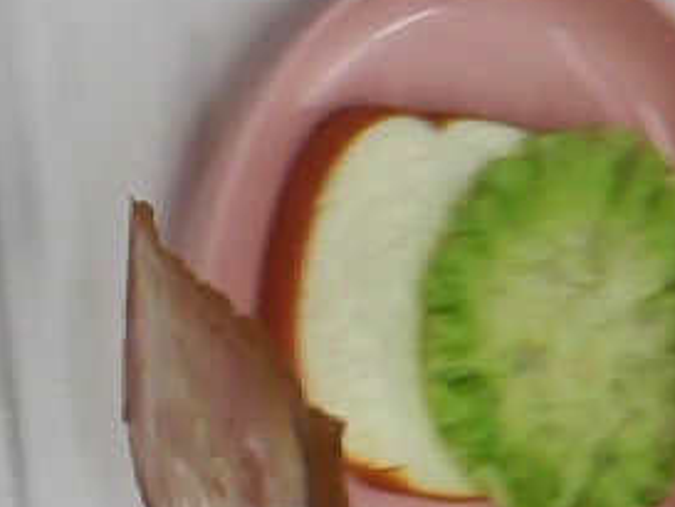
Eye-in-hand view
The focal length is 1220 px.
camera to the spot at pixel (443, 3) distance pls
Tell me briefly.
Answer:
Looks like 337 millimeters.
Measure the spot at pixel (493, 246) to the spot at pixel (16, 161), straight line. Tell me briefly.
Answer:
Approximately 126 millimeters.
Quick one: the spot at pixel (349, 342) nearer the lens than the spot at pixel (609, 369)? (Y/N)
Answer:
Y.
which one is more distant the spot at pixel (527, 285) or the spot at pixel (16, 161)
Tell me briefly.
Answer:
The spot at pixel (527, 285), by depth.
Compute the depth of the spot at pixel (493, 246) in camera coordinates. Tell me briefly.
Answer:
The depth is 326 millimeters.
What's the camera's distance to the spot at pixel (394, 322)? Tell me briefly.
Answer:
The spot at pixel (394, 322) sits about 312 millimeters away.
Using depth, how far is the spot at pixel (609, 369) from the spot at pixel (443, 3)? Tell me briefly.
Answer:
About 114 millimeters apart.
